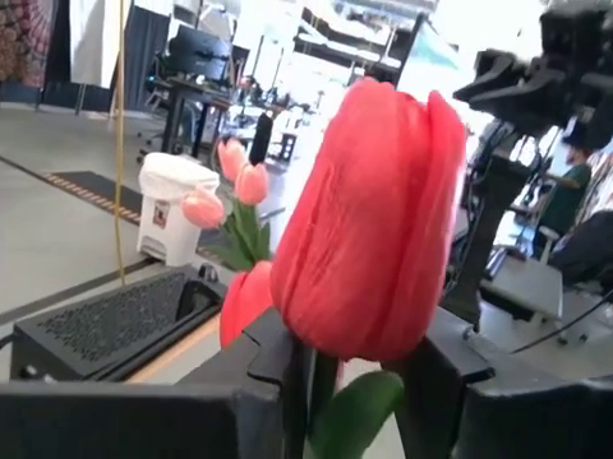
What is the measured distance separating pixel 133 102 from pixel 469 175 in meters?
5.39

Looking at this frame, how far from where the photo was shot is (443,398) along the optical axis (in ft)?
0.21

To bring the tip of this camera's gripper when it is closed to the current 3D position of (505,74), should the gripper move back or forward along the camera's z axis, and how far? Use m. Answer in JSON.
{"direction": "forward", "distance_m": 0.325}

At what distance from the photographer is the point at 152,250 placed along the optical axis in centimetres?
272.8

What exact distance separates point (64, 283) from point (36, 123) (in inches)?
139.01

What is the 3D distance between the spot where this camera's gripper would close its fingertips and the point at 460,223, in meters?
0.65

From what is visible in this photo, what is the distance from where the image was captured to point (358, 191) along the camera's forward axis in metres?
0.07

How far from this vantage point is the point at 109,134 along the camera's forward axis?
5.24m

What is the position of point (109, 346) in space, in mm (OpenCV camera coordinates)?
(-461, 273, 958)

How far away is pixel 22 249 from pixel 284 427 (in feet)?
9.20

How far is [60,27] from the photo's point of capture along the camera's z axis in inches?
187.74

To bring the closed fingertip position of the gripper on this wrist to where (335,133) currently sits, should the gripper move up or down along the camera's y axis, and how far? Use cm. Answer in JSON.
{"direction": "up", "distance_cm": 3.8}

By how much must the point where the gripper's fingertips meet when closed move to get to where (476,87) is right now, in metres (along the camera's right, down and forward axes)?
(0.167, -0.168, 0.320)

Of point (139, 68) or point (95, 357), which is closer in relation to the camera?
point (95, 357)

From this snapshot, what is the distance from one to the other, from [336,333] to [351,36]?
543.6 centimetres

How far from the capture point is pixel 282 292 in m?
0.08

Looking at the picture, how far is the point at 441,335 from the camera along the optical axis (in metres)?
0.07

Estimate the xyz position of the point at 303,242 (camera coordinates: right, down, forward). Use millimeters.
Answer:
(-1, 2, 76)

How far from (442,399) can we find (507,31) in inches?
202.13

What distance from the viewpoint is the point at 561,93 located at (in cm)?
38.5

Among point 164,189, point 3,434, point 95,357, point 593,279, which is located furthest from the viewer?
point 593,279

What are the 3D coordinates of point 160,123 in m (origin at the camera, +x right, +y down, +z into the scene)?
(-1.930, -1.406, 5.454)

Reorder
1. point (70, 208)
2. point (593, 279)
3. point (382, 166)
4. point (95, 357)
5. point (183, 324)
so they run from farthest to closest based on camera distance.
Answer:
point (593, 279) > point (70, 208) > point (95, 357) > point (183, 324) > point (382, 166)

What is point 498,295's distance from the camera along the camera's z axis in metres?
1.14

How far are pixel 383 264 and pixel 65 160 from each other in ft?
14.87
